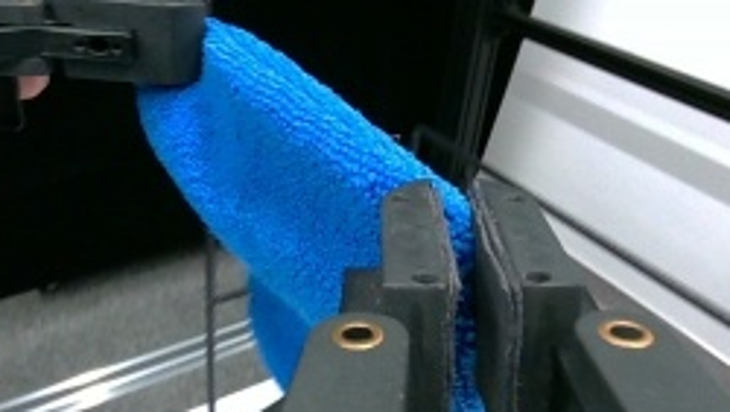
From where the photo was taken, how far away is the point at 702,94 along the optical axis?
0.966 metres

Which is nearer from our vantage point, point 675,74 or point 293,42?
point 675,74

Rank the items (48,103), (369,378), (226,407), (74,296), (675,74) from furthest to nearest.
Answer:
(74,296), (48,103), (675,74), (226,407), (369,378)

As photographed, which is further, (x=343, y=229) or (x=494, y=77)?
(x=494, y=77)

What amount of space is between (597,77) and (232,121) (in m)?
1.433

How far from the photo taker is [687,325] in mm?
1403

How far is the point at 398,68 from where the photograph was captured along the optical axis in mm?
1514

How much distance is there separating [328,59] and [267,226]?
4.206 ft

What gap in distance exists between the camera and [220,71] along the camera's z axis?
17.8 centimetres

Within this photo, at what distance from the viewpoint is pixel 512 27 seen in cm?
126.6

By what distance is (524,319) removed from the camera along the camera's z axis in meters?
0.079

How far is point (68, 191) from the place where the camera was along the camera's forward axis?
4.286 ft

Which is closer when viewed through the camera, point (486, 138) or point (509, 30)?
point (509, 30)

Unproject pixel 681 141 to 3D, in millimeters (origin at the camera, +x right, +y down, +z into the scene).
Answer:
(678, -137, 1317)

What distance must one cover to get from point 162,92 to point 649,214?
1.416 meters

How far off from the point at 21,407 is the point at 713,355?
1417mm

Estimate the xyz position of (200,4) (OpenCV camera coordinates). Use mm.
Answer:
(-46, -57, 181)

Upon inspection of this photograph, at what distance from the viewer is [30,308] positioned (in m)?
1.426

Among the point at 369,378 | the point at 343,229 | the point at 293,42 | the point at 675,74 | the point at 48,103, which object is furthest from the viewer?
the point at 293,42

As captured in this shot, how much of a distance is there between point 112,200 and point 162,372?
37.8 cm

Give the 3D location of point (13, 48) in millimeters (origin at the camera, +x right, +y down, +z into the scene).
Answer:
(-93, -42, 171)

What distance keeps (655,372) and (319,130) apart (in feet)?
0.325

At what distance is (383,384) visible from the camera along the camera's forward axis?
63 mm
